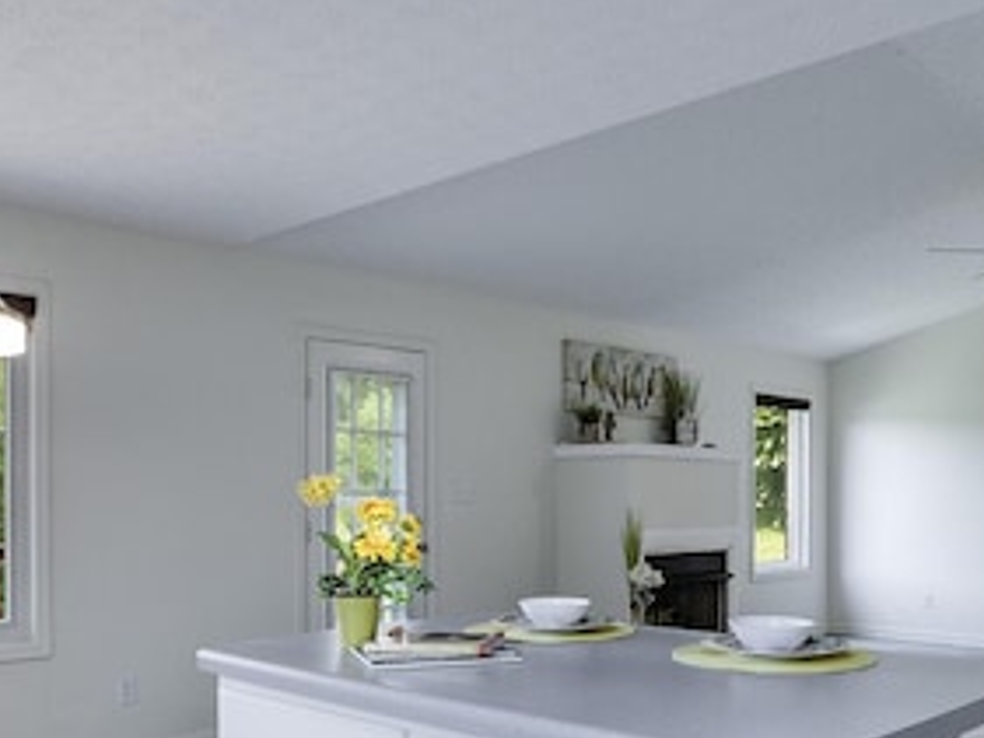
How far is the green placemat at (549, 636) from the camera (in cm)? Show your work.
Endpoints: (482, 632), (633, 633)
Real size ≈ 31.7 cm
Apparent size = √((633 - 482)² + (633 - 632)²) = 151 px
Focal length ≈ 1110 px
Depth = focal length · real size / apparent size = 1110 · 31.7 / 151 = 233.0 cm
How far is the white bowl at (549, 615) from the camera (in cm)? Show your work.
Endpoints: (520, 613), (590, 613)
Real size ≈ 15.1 cm
Apparent size = 590 - 520 = 70 px
Depth = focal length · real size / apparent size = 1110 · 15.1 / 70 = 239.4 cm
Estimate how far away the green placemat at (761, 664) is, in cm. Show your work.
Endpoints: (671, 655), (875, 663)
Real size ≈ 34.9 cm
Apparent size = √((875 - 671)² + (663 - 655)²) = 204 px
Depth = focal length · real size / apparent size = 1110 · 34.9 / 204 = 189.9 cm
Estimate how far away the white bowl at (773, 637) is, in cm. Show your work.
Endpoints: (729, 633), (819, 633)
Real size ≈ 16.0 cm
Apparent size = 819 - 729 = 90 px
Depth = focal length · real size / apparent size = 1110 · 16.0 / 90 = 197.3 cm
